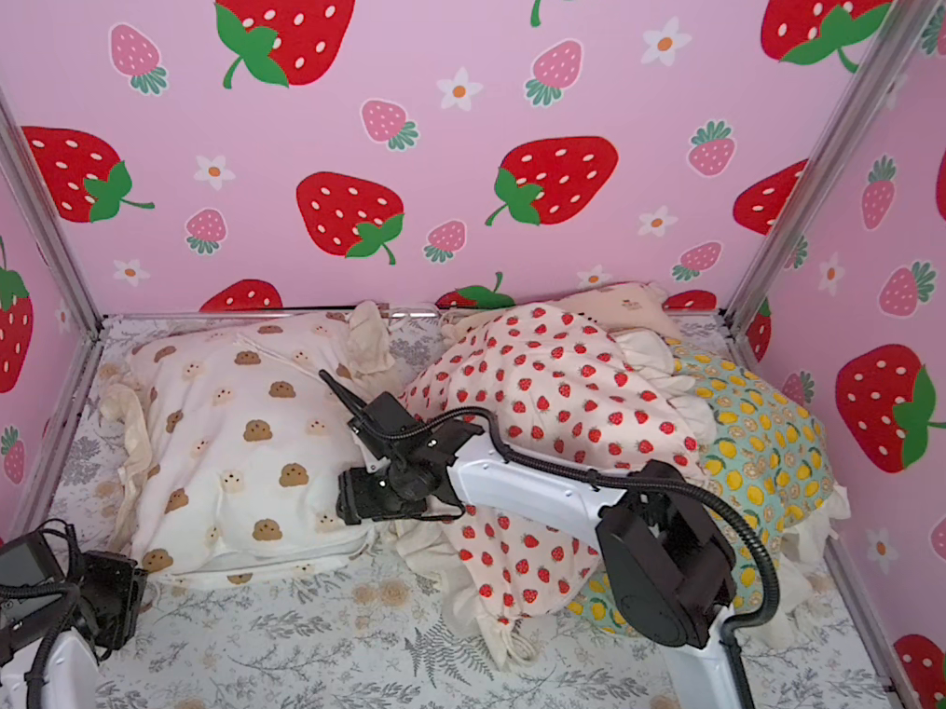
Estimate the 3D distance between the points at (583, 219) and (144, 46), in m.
0.713
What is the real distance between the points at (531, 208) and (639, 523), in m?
0.708
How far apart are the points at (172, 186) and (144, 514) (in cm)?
51.7
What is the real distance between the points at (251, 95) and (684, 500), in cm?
77.5
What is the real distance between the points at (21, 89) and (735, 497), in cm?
107.0
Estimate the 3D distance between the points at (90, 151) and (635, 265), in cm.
91.4
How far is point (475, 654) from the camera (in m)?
0.865
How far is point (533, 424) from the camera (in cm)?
85.3
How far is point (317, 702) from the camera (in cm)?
83.0
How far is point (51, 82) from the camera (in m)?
0.940
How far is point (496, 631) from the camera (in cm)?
83.2
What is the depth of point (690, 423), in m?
0.791
